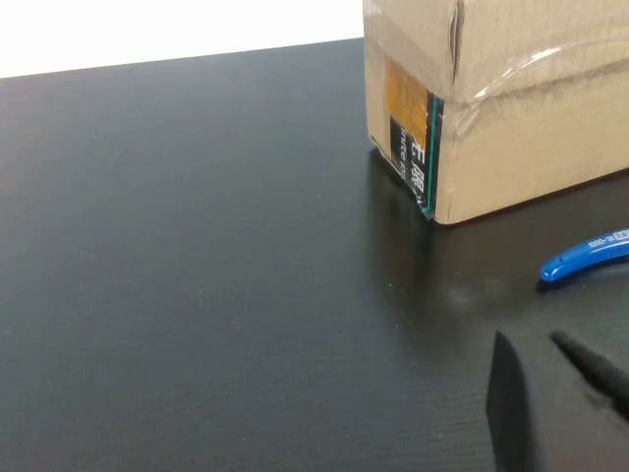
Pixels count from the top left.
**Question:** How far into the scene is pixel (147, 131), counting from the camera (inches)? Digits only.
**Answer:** 17.7

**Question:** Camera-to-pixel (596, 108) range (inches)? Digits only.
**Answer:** 12.6

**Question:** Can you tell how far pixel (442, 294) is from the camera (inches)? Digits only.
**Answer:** 11.8

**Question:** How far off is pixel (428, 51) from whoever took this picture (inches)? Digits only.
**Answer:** 11.4

